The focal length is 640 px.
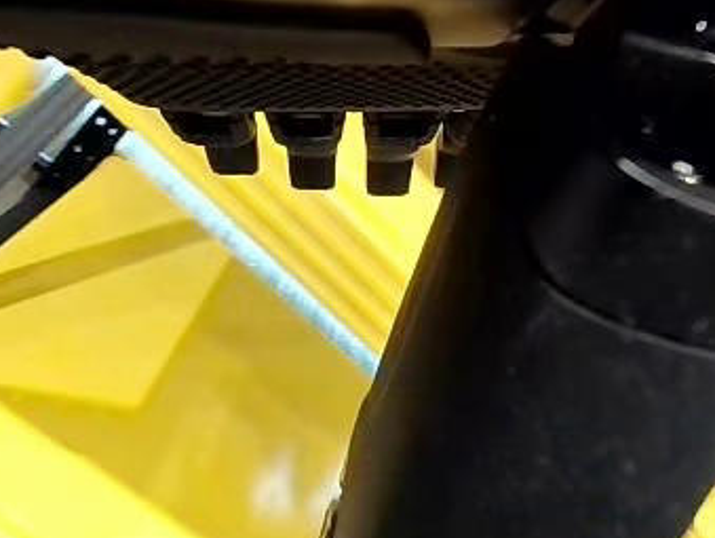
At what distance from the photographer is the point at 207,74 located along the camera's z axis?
0.272ft

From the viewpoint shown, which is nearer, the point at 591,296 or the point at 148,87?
the point at 591,296

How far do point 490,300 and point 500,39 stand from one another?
0.085 ft

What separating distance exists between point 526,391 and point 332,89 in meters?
0.047

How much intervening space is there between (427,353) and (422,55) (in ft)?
0.105

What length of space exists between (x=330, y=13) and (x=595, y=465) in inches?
2.02

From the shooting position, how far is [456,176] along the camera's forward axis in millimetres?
70

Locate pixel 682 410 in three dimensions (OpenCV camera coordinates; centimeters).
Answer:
(3.1, 1.3, 6.1)

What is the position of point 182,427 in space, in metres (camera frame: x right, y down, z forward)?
(-0.165, 0.148, 0.611)

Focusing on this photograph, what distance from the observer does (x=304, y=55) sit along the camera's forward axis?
6.6 cm

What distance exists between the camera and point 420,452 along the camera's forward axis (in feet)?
0.236

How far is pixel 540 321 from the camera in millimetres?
61

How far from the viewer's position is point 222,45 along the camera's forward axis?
6.4 centimetres

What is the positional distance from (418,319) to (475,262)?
0.012 meters

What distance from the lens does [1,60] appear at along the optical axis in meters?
0.292

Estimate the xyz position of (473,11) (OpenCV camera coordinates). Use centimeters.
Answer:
(1.1, -2.4, 5.7)

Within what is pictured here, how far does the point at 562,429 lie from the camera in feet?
0.212

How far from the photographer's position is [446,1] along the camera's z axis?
0.181ft

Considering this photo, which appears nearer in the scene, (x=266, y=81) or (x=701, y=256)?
(x=701, y=256)
